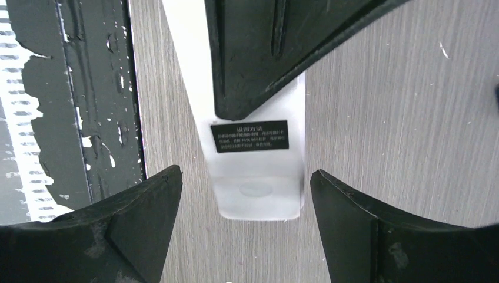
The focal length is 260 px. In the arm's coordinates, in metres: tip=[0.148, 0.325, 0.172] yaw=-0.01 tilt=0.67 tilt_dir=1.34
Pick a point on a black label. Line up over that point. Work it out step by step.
Black label: at (249, 137)
Spot straight below the gripper: (245, 171)
Error right in the picture ~ -0.001 m
Error up in the picture ~ 0.025 m
Picture right, in the arm's axes = (cos(yaw), sin(yaw)) = (cos(-0.01), sin(-0.01)) = (1.000, -0.010)
Picture up, in the arm's axes = (-sin(yaw), cos(yaw)) = (0.010, 1.000)
Move = error right * picture right + error up * picture up = -0.001 * (1.000, -0.010) + 0.025 * (0.010, 1.000) = (-0.001, 0.025) m
Goal = tip + move = (0.148, 0.325) + (-0.001, 0.025) = (0.147, 0.350) m
Distance to move = sqrt((-0.001)**2 + 0.025**2) = 0.025 m
Lined up to begin with (within 0.02 m)? 0.025 >= 0.02, so no
